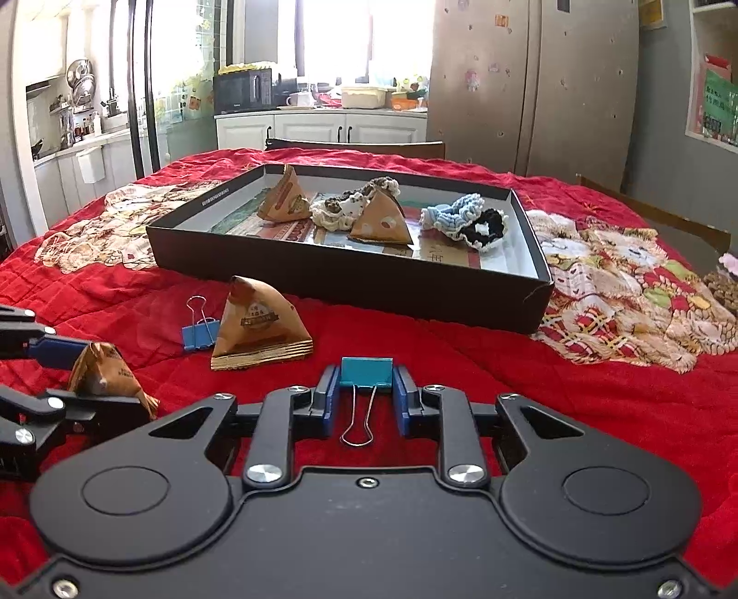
Q: Where along the depth axis is the desk at pixel (x=461, y=350), counting from the camera? Measure in centimeters.
A: 19.8 cm.
Q: Which one is less deep in the scene, the spot at pixel (x=558, y=161) or the spot at pixel (x=350, y=439)?
A: The spot at pixel (x=350, y=439).
Q: depth of the teal binder clip at pixel (x=366, y=370)
Measure in centimeters.
A: 14.8 cm.
Q: Depth to the spot at pixel (x=226, y=155), please. Measure in centimeters.
A: 64.4 cm.
Q: Please tell me the depth of the spot at pixel (x=176, y=102) as seen from the camera. Measure in centimeters.
A: 166.9 cm.
Q: Depth to the spot at pixel (x=134, y=59), please. Measure in centimeters.
A: 119.7 cm.
Q: Of the spot at pixel (x=448, y=71) and the spot at pixel (x=141, y=533), which one is farther from the camera?
A: The spot at pixel (x=448, y=71).
